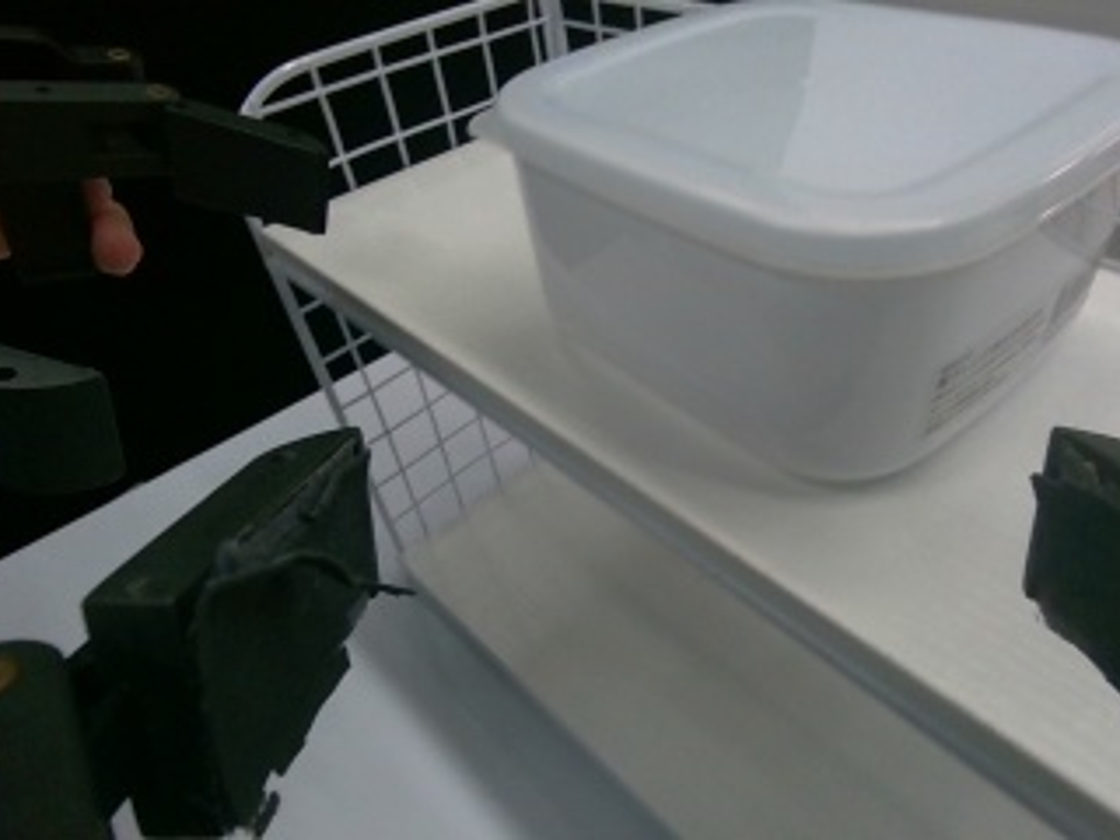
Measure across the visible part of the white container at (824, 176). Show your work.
Physical size ~ 12.4 cm
Edges: (528, 200), (1090, 273)
Apparent size = sqrt((1090 - 528)**2 + (273 - 200)**2) = 567 px
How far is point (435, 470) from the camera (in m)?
0.468
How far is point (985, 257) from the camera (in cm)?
12.3
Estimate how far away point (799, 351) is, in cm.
13.5
